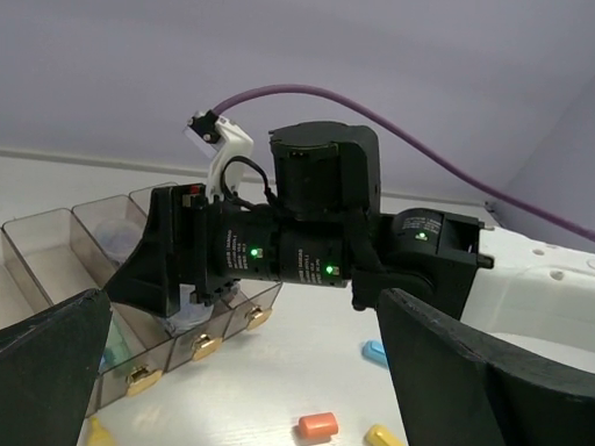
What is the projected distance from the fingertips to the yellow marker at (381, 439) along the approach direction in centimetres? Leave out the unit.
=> 6.6
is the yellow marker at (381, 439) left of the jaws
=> no
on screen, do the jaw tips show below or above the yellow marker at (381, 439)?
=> above
